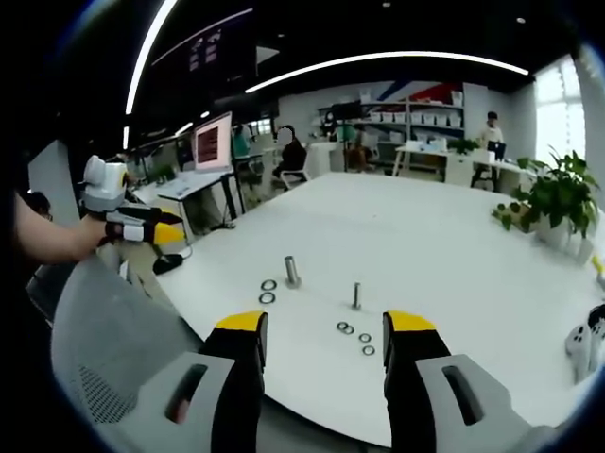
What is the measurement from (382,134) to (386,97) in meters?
1.117

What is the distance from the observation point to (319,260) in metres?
0.467

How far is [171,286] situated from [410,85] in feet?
19.706

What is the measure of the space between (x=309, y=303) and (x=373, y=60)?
611.1 centimetres

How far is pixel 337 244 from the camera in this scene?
1.699 ft

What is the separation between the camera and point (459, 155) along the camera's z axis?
2.276m

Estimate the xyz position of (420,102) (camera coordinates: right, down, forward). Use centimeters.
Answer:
(262.7, -317.1, 390.6)

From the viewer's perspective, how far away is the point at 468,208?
2.128 feet

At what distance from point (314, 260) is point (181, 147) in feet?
17.615

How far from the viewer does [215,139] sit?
0.734 m

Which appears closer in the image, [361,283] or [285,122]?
[361,283]

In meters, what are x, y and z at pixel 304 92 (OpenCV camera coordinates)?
(-0.399, -4.245, 5.296)

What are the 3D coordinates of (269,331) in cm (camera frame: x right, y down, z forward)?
(-7.9, 17.6, 29.3)

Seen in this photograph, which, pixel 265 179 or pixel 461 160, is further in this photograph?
pixel 265 179

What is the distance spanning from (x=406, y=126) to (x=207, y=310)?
5524 millimetres

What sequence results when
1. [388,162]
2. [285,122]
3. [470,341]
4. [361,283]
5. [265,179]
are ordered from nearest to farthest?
1. [470,341]
2. [361,283]
3. [265,179]
4. [388,162]
5. [285,122]

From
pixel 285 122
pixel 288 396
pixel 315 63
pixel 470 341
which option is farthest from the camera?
pixel 285 122

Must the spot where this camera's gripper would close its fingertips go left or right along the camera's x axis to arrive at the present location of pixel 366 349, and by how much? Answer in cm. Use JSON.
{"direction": "right", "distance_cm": 6.1}

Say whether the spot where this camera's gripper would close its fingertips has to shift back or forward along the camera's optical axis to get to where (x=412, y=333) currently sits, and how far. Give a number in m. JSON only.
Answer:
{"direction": "back", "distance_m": 0.050}

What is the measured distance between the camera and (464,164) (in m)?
2.146

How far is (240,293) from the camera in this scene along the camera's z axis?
15.02 inches

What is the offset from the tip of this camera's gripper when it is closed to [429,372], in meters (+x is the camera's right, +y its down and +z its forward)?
(0.027, -0.005, -0.081)

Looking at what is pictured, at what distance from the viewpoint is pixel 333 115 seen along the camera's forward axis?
12.728ft

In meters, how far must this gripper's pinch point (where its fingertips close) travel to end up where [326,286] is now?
0.266

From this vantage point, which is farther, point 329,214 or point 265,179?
point 265,179

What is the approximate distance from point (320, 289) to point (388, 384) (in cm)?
32.0

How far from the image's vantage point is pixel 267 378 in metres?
0.215
